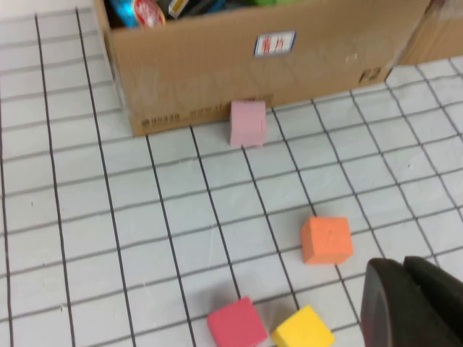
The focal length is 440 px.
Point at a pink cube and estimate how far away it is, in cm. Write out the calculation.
Pixel: (248, 117)
Edge pixels: (248, 101), (248, 146)
Apparent span = 146 - 101 = 45 px
Physical span ≈ 4.8 cm
Distance from the camera = focal length × physical span / apparent span = 440 × 4.8 / 45 = 46.9 cm
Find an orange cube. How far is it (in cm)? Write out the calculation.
Pixel: (325, 236)
Edge pixels: (301, 240), (351, 240)
Apparent span = 351 - 301 = 50 px
Physical span ≈ 4.7 cm
Distance from the camera = focal length × physical span / apparent span = 440 × 4.7 / 50 = 41.4 cm
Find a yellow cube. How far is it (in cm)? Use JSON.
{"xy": [302, 330], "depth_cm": 35.6}
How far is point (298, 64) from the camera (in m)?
0.43
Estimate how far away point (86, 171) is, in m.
0.45
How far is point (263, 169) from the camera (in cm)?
46.1
